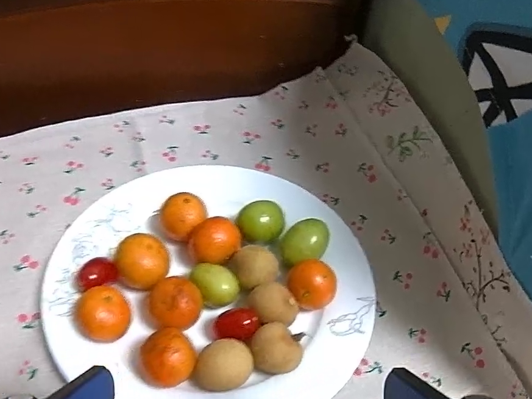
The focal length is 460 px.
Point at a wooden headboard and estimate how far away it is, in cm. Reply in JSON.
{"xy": [144, 5], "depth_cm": 34.0}
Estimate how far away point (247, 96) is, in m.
0.429
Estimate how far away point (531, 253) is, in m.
0.198
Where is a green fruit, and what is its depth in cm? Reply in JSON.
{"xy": [307, 239], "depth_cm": 27.9}
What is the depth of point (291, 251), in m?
0.280
